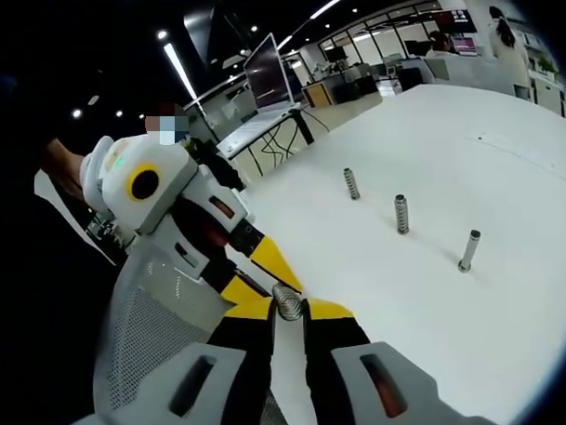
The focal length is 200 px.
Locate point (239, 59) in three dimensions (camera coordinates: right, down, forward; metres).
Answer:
(-1.257, -4.360, 4.249)

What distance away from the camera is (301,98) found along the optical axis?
4985 millimetres

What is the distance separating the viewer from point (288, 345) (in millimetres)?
192

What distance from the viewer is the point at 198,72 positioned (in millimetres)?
3917

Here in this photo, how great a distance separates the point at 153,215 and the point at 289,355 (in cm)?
19.9

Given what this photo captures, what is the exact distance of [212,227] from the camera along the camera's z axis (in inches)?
6.70

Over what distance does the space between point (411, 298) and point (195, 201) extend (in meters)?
0.231

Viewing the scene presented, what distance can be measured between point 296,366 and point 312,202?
0.957 feet

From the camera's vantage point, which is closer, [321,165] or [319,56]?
[321,165]

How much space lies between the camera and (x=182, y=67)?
3.230m

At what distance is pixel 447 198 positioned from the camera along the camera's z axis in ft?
0.719

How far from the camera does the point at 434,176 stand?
0.864 ft

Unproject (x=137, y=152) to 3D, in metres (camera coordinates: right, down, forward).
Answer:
(-0.092, -0.038, 0.095)

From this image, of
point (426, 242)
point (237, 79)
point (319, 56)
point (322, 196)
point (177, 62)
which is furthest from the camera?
point (237, 79)

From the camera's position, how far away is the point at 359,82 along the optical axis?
3.885m

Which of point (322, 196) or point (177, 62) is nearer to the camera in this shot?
point (322, 196)

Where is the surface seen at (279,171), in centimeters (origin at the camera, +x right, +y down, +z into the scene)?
(-1.1, -12.4, 58.9)

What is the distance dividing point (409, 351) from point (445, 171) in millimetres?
295

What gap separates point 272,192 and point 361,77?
518.5cm

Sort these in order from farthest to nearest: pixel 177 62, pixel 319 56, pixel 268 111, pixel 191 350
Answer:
pixel 319 56 > pixel 177 62 > pixel 268 111 > pixel 191 350

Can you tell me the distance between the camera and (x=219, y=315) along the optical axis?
0.944 ft

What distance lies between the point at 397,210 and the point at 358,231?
0.245 ft

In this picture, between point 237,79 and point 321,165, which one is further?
point 237,79
